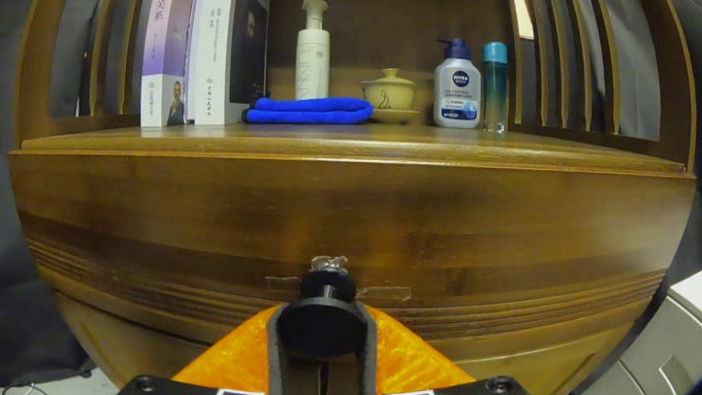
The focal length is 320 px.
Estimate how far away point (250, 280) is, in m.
0.154
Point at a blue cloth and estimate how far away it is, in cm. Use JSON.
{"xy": [320, 111], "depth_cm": 32.9}
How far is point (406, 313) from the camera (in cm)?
15.0
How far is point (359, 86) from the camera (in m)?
0.462
